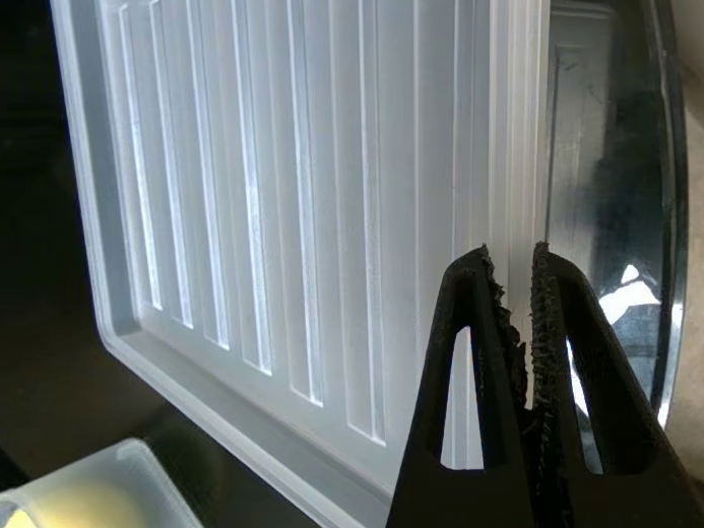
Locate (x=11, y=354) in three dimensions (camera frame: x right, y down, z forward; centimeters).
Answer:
(-18.6, 5.1, 38.8)

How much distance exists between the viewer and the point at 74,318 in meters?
0.37

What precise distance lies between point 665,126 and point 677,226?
37 millimetres

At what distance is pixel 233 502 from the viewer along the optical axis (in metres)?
0.35

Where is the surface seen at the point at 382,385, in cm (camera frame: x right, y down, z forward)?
(0.9, 3.6, 19.4)

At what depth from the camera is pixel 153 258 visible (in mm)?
289

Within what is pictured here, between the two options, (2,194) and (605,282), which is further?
(2,194)

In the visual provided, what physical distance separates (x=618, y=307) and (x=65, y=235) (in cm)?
27.5

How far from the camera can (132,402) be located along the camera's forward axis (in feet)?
1.20

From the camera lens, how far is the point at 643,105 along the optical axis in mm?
226

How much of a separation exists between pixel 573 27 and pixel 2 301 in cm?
32.2

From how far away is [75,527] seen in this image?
31.8cm

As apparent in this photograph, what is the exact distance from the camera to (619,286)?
0.800 ft

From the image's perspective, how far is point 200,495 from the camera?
1.173 ft

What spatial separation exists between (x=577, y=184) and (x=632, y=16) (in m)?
0.06

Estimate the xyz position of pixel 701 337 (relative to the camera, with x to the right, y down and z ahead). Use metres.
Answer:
(0.351, 0.073, 0.615)

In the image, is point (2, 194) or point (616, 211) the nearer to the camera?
point (616, 211)

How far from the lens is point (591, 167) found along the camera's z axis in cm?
23.7

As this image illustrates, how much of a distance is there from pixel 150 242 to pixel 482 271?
194 mm

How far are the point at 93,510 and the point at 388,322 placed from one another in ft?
0.72
